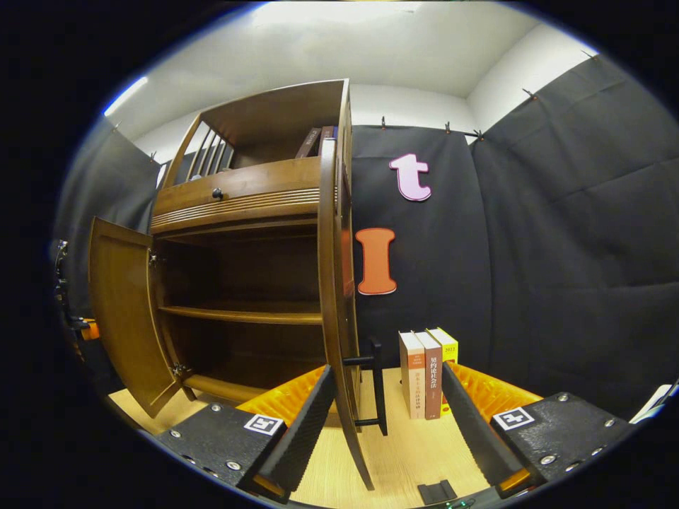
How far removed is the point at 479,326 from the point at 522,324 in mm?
229

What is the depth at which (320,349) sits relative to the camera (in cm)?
83.8

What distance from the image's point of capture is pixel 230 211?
501 millimetres

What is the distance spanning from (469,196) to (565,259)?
623mm

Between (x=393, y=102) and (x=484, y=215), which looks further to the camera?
(x=393, y=102)

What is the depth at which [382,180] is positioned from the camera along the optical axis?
1061 millimetres

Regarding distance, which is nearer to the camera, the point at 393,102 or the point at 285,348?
the point at 285,348

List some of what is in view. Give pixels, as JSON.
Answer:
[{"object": "light wooden table", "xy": [417, 445]}]

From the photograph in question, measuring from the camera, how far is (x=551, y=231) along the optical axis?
1.888ft

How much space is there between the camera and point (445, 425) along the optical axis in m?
0.398

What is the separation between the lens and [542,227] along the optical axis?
0.619m

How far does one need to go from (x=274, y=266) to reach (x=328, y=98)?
771mm

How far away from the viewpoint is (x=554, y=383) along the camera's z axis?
0.416 m

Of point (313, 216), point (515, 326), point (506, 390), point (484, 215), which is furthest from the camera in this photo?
point (484, 215)

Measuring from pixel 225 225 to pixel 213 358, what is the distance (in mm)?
699

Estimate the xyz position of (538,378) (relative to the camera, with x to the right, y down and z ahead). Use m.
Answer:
(0.767, 0.584, 0.510)

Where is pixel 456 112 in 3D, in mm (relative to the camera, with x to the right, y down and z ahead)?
(1082, -1678, 1645)

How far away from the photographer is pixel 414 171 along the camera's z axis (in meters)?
1.050
